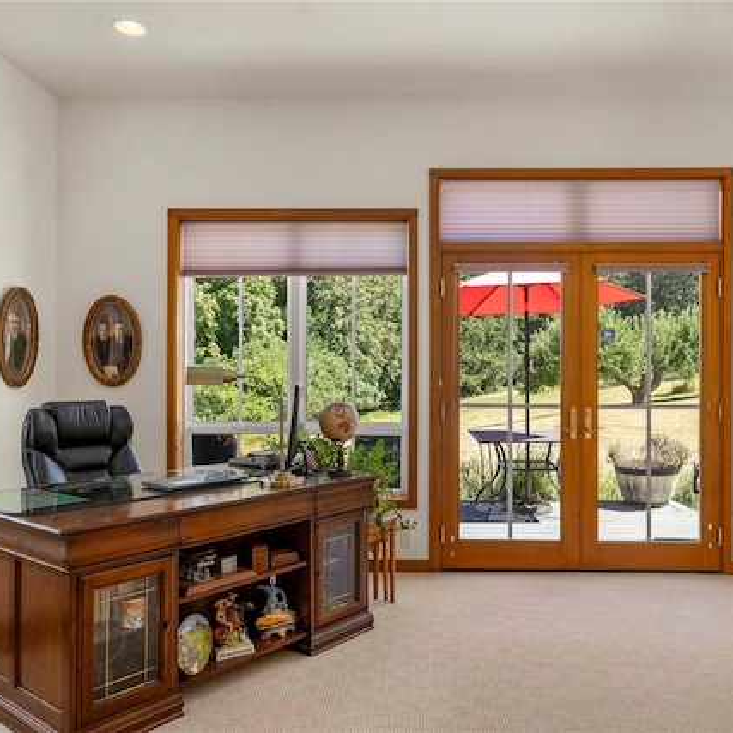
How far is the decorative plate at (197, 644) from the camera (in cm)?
271.7
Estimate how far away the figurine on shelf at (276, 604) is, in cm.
309.2
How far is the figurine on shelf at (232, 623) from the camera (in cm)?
291.4
